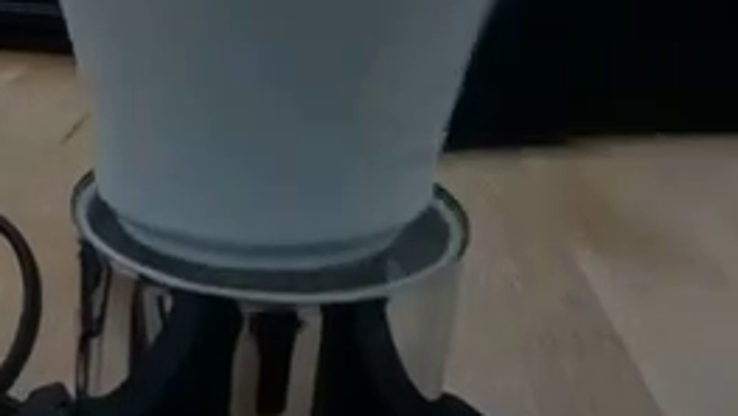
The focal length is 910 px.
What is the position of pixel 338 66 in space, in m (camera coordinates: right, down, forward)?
(-0.003, -0.011, 0.072)

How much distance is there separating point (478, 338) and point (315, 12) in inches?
6.50

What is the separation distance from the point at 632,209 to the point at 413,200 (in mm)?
245

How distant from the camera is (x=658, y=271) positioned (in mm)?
275

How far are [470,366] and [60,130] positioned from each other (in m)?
0.185

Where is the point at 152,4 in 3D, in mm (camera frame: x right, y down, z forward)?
(-16, -16, 69)

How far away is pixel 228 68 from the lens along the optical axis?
0.071 meters

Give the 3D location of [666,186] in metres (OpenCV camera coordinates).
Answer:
(0.099, -0.006, 0.343)

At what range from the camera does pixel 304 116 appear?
0.243 ft

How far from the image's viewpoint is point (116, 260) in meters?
0.080

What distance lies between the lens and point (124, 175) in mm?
79

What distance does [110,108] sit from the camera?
0.251 ft

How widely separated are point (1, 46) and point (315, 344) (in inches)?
15.30

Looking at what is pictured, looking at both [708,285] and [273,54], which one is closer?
[273,54]

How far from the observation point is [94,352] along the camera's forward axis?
0.085m

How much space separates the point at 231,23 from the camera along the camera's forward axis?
0.069 meters

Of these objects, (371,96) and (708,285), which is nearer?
(371,96)

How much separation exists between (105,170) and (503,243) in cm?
20.9

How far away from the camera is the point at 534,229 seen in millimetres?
292

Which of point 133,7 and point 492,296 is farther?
point 492,296

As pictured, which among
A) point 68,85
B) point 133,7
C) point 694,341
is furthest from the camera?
point 68,85

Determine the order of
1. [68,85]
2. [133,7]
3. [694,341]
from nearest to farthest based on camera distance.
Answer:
1. [133,7]
2. [694,341]
3. [68,85]
